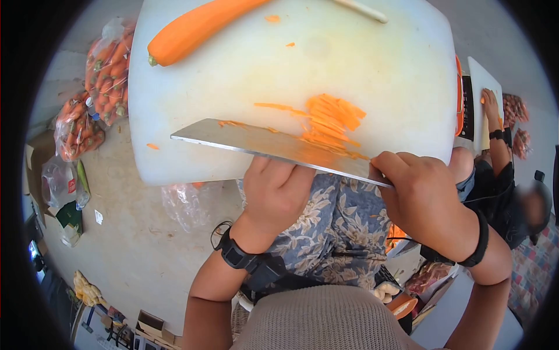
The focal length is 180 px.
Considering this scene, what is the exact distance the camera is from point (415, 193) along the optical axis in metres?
0.119

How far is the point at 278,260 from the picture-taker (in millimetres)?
233

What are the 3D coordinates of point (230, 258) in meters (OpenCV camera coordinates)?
(-0.089, 0.100, 0.220)

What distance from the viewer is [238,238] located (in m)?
0.221

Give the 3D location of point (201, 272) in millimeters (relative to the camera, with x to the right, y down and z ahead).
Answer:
(-156, 145, 241)

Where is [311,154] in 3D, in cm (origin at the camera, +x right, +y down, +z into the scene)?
(1.5, -3.0, 16.9)

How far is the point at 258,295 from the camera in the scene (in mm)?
327

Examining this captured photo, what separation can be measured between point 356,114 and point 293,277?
0.287 meters

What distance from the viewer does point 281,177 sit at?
164 mm

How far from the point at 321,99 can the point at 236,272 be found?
0.264 meters

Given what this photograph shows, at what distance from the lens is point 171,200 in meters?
0.409

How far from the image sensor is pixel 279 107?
187 mm

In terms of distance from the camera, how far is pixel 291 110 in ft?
0.620

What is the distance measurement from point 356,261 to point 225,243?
0.256 meters

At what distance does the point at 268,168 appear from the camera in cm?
16.5

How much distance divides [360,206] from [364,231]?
53 millimetres
